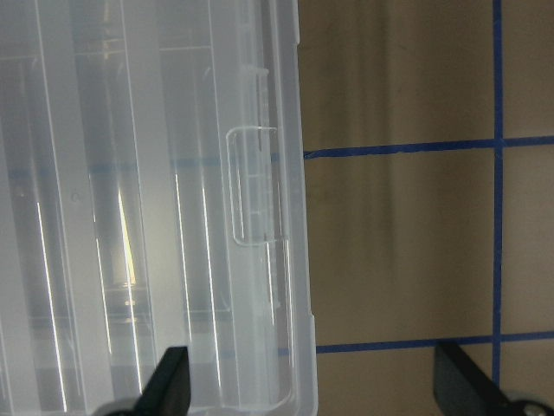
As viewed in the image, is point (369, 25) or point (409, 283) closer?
point (369, 25)

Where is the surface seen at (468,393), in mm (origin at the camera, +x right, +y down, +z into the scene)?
(56, 54, 118)

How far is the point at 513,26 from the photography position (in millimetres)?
452

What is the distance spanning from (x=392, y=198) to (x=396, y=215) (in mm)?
20

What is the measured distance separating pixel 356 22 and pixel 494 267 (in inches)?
13.06

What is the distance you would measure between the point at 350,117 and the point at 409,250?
6.87 inches

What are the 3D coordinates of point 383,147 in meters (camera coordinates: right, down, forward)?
(0.121, -0.070, 0.469)

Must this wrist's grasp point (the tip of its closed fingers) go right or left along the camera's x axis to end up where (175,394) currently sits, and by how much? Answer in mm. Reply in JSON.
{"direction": "left", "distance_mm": 44}

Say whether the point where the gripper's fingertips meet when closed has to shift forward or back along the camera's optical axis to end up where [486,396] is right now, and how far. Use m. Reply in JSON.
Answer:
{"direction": "back", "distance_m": 0.050}

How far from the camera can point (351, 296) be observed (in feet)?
1.616

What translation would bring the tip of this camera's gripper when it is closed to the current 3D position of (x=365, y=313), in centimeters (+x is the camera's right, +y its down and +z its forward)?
(9.5, 7.2, 33.5)

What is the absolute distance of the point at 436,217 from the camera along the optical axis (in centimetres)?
48.0

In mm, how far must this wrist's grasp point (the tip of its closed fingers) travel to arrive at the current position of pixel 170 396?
59

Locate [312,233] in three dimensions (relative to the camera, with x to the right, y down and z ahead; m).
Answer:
(0.040, 0.031, 0.482)

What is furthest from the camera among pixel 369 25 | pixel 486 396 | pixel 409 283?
pixel 409 283

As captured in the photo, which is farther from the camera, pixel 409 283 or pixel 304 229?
pixel 409 283

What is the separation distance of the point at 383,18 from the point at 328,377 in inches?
17.01

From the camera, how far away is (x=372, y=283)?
49.1 centimetres

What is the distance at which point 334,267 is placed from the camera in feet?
1.601

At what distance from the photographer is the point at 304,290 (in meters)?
0.311

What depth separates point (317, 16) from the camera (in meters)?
0.451

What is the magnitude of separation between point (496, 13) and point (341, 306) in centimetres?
38.1

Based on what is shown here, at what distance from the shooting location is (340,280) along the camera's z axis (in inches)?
19.29

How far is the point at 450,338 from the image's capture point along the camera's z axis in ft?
1.639

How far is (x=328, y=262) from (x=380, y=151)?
145 millimetres

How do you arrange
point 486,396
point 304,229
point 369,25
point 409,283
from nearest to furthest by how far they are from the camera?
point 486,396 < point 304,229 < point 369,25 < point 409,283

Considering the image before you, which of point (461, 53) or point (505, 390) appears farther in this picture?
point (505, 390)
